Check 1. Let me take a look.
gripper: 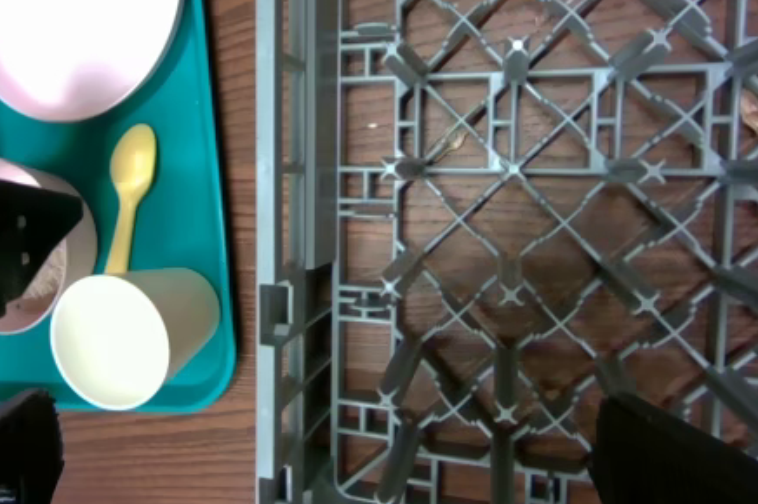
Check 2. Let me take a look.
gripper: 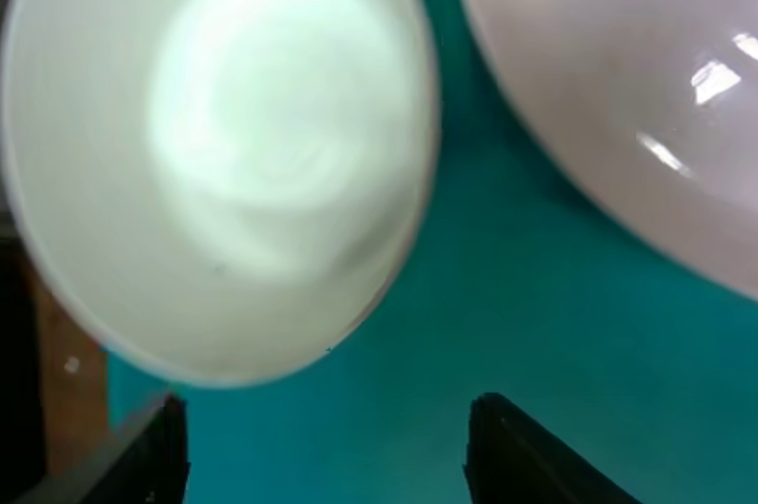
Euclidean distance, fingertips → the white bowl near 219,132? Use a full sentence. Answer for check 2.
The white bowl near 219,132 is located 4 in from the end effector's fingertips.
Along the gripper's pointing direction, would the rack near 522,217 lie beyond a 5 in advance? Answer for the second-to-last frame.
yes
